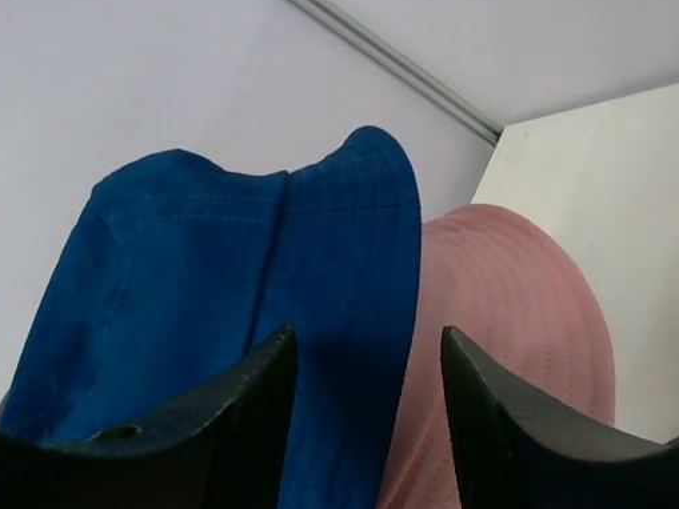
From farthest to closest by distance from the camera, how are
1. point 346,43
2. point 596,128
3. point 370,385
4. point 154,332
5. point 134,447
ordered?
point 346,43
point 596,128
point 154,332
point 370,385
point 134,447

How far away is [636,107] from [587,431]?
2.349 ft

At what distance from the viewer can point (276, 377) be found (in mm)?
117

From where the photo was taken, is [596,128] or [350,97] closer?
[596,128]

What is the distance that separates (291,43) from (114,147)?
1.025ft

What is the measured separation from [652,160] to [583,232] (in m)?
0.115

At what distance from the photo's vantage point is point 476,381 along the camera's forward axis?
0.325ft

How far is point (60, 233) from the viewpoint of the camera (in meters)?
0.754

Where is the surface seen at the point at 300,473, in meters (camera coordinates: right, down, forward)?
(-0.012, 0.066, 0.156)

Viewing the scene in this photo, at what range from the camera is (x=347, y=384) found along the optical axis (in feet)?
0.530

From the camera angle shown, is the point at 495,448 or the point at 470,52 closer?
the point at 495,448

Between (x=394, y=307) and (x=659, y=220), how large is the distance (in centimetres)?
51.1

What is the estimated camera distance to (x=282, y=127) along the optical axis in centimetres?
84.6

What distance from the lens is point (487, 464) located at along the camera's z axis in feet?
0.290

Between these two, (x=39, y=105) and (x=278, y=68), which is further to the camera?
(x=278, y=68)

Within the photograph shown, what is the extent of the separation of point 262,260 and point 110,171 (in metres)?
0.669

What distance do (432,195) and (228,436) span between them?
89.7cm

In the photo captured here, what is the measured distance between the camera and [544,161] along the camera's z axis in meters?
0.780

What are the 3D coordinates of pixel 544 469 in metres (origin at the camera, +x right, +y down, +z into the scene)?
(0.024, 0.025, 0.059)

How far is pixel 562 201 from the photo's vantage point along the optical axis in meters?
0.704

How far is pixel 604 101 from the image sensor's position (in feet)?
2.360

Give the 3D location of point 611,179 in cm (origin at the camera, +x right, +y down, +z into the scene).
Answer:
(34.6, -9.6, 64.1)

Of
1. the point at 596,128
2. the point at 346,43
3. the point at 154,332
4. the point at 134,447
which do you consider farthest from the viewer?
the point at 346,43
